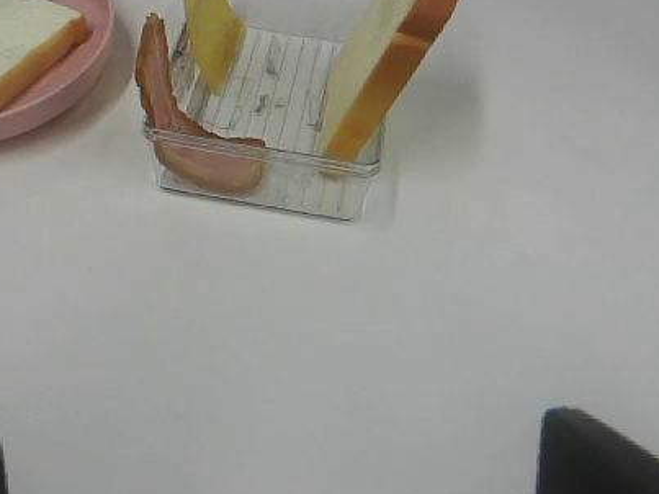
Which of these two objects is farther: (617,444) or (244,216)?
(244,216)

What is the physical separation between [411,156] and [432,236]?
0.067m

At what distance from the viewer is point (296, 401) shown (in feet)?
1.303

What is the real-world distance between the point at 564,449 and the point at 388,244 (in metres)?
0.360

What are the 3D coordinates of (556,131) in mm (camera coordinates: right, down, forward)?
(147, -75, 552)

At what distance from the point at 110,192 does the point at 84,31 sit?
13.9cm

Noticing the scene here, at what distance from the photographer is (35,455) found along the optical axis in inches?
14.25

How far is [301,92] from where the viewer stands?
54.7 cm

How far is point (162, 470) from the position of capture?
366 mm

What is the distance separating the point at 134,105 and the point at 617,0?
1.258 ft

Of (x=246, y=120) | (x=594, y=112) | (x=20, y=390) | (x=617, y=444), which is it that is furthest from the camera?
(x=594, y=112)

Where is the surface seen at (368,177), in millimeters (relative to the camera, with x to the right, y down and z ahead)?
(21, -38, 446)

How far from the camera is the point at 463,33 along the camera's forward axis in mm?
611

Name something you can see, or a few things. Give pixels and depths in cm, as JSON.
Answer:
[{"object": "upright bread slice", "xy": [401, 38], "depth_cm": 42.8}, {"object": "yellow cheese slice", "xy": [215, 15], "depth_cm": 52.9}, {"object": "bacon strip", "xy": [172, 115], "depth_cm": 46.0}]

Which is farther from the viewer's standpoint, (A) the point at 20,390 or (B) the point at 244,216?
(B) the point at 244,216

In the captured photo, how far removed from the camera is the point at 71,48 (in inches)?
21.12

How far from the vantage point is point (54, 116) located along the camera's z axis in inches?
19.37

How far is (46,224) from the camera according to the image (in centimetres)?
44.9
